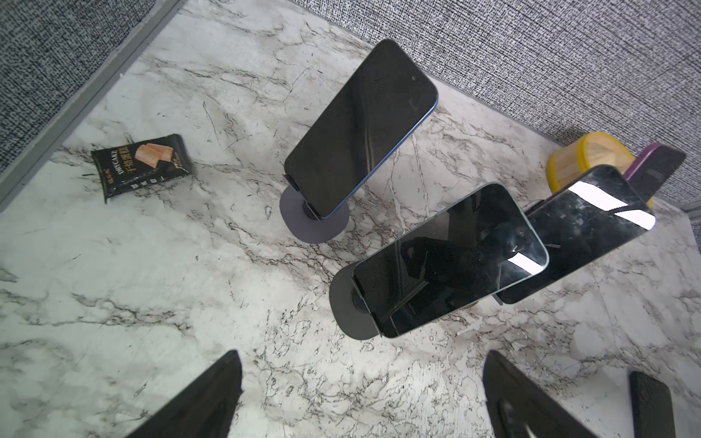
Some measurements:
Query: Is the black snack packet beyond a 10 cm straight-line reach from the fingertips of the gripper? Format: JSON
Result: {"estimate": true}
Query: quick one: does the black snack packet move right or left to get to the blue-edged phone? Format: JSON
Result: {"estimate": "right"}
